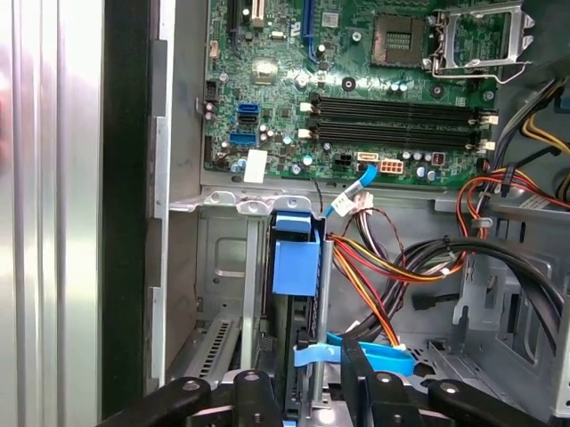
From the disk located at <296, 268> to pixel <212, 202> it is 2.0 in.
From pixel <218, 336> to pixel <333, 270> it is 4.7 in.
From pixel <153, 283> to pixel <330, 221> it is 7.4 in.
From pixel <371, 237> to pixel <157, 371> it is 7.6 in.
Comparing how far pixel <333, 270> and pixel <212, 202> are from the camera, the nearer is pixel <212, 202>.
